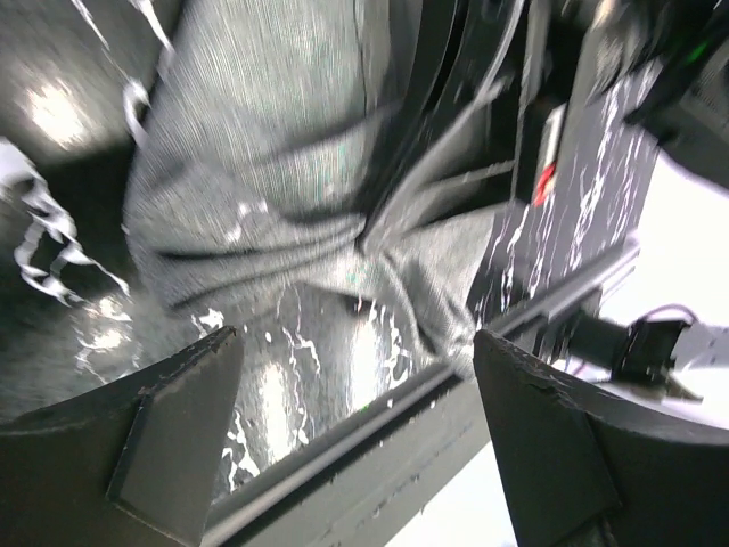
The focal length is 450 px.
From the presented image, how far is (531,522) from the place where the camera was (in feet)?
0.32

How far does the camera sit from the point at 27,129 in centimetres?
12.7

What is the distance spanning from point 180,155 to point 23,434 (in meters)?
0.13

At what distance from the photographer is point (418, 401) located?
1.165ft

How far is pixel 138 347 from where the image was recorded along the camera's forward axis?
0.17 meters

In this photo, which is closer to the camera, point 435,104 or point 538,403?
point 538,403

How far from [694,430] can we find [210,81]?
170 millimetres

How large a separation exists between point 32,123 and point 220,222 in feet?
0.20

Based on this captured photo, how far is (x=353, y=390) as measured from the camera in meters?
0.28

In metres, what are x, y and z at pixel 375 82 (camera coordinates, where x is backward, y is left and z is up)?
(-0.215, -0.004, 0.095)

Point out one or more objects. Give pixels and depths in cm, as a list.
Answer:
- napkin (286, 171): 18.8 cm

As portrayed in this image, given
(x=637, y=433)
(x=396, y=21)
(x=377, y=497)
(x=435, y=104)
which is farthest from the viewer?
(x=377, y=497)

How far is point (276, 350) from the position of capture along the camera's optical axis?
22.3 centimetres

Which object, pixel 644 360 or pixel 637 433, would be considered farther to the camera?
pixel 644 360

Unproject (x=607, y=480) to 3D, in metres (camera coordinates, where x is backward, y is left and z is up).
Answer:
(-0.069, -0.038, -0.032)

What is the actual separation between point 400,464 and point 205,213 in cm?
27.2

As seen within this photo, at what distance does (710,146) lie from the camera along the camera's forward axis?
0.21m

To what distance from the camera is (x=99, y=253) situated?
0.494ft
